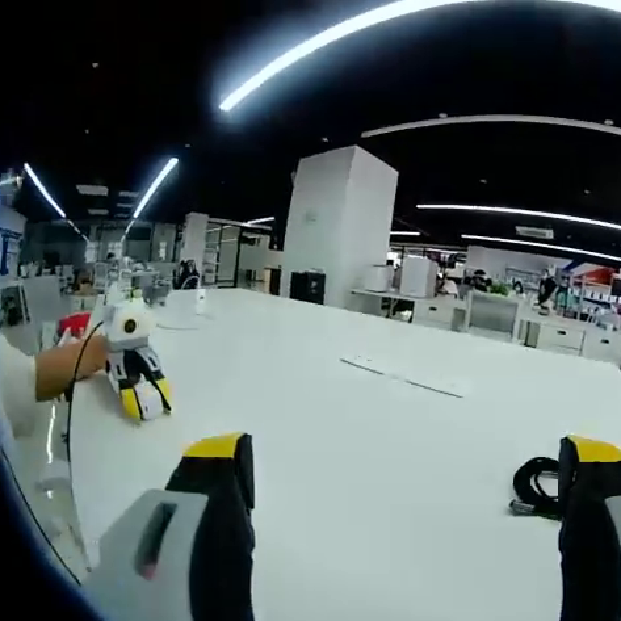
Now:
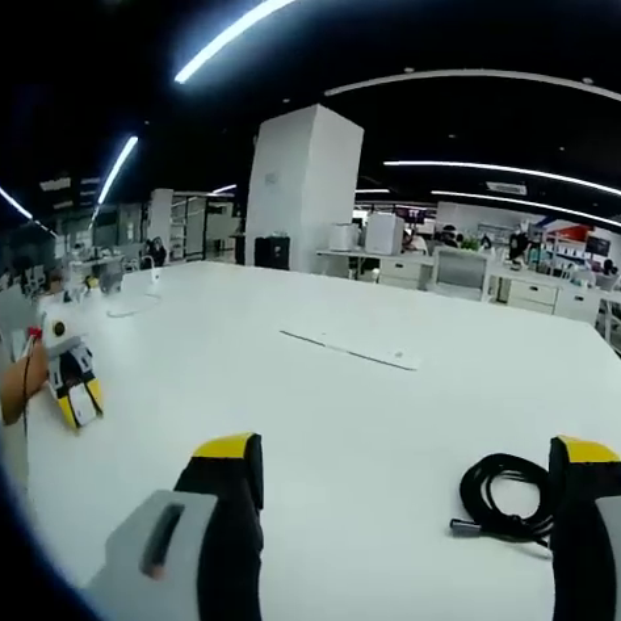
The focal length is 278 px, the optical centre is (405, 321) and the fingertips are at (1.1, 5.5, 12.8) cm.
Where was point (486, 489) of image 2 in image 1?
[534, 480]
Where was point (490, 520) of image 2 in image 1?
[540, 503]
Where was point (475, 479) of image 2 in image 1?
[526, 475]
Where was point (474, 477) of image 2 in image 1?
[525, 473]
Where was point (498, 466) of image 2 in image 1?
[540, 465]
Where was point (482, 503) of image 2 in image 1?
[532, 491]
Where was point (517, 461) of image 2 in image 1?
[555, 464]
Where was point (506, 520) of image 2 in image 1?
[553, 503]
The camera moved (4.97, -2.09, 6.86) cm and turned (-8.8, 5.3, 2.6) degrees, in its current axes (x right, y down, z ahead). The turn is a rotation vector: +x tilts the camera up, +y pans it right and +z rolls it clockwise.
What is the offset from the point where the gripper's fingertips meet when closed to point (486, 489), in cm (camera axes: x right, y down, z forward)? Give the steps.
Same point in image 1: (534, 480)
Lens distortion: too large to triangulate
Depth ≈ 20.2 cm
Right of the camera ≈ 7.0 cm
Down from the camera ≈ 14.6 cm
Offset = (right, down, depth) - fingertips = (7.0, 14.6, 20.2) - (1.1, 5.5, 12.8) = (5.9, 9.1, 7.4) cm
Between the fingers? no
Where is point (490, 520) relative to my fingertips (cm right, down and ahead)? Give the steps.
Same point in image 1: (540, 503)
Lens distortion: large, but it mostly cancels out here
Without the rotation = (540, 503) rotated by (8.8, -5.3, -2.6) degrees = (507, 437)
Disparity in y = 437 - 520 = -83 px
Pixels from centre = 437 - 321 = 116 px
Depth = (focal length × move down - pixels from centre × move ahead) / disparity = (278 × (-2.09) - 116 × 6.86) / (-83) = (-581.02 - 795.76) / (-83) = -1376.78 / (-83) = 16.6 cm
Right of the camera ≈ 6.5 cm
Down from the camera ≈ 15.4 cm
Offset = (right, down, depth) - fingertips = (6.5, 15.4, 16.6) - (1.1, 5.5, 12.8) = (5.4, 9.9, 3.8) cm
Between the fingers? no
